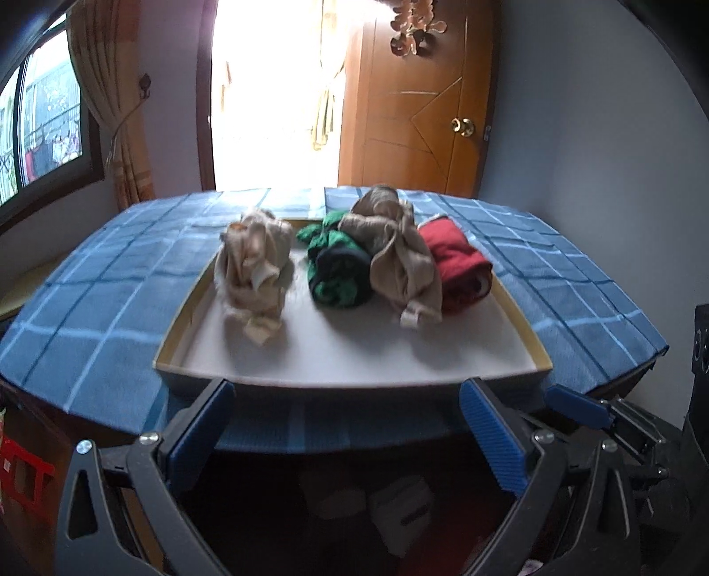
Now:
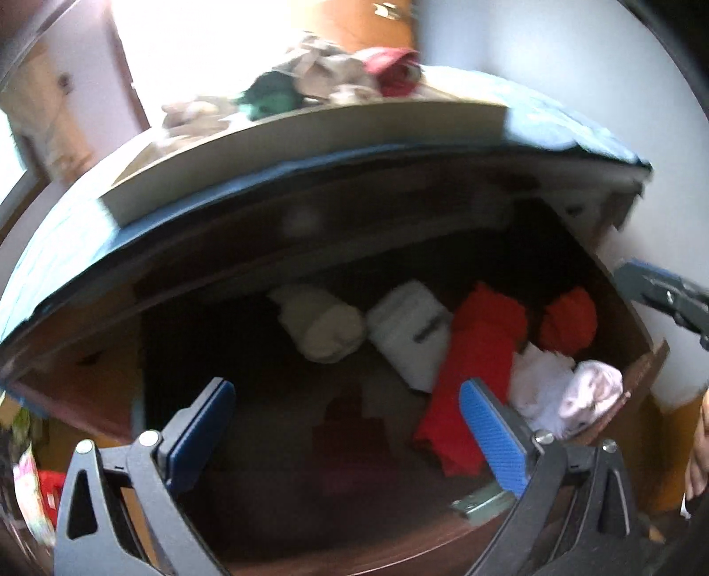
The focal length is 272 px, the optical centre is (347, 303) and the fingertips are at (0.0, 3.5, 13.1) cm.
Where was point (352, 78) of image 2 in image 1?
[423, 289]
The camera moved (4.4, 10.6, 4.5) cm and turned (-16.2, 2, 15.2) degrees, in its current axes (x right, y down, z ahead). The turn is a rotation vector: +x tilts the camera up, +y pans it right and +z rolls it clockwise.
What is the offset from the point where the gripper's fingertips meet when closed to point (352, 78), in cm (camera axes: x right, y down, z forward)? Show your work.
Same point in image 1: (423, 289)
Lens distortion: too large to triangulate
Depth ≈ 16.8 cm
Right of the camera ≈ 0.4 cm
Down from the camera ≈ -18.7 cm
From the fingertips = (right, down, depth) - fingertips = (0.4, -18.7, 16.8) - (0.0, 3.5, 13.1) = (0.4, -22.2, 3.7) cm
Between the fingers? no
